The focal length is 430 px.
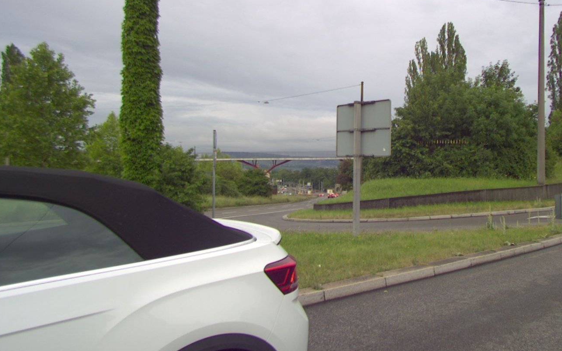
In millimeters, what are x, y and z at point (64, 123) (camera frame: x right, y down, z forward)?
(-13500, -3176, 28981)

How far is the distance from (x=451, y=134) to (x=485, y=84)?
19.4 feet

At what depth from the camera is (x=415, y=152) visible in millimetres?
30872

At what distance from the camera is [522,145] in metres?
29.2

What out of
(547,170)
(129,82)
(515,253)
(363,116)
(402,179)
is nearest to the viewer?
(515,253)

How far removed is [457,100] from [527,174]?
736 centimetres

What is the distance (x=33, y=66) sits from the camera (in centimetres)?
2937

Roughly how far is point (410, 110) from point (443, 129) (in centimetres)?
287

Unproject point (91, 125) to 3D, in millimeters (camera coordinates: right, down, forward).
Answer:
(-12765, -3315, 31211)

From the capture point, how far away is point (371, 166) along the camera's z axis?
3491 cm

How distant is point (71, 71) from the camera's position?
3035cm

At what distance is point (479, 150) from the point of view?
95.4ft

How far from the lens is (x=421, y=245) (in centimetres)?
844

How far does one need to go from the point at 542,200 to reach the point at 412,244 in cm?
1692

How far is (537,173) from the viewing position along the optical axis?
28036 mm

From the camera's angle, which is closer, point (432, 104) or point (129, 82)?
point (129, 82)

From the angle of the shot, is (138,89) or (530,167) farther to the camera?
(530,167)

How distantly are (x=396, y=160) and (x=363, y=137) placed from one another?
20.5 meters

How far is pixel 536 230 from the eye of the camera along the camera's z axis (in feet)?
36.1

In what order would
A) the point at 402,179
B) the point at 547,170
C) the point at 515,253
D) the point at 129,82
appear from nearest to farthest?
1. the point at 515,253
2. the point at 129,82
3. the point at 402,179
4. the point at 547,170

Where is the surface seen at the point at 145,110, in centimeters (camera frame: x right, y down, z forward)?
(-389, -182, 1314)

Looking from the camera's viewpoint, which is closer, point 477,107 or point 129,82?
point 129,82

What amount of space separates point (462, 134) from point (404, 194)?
11.7 meters
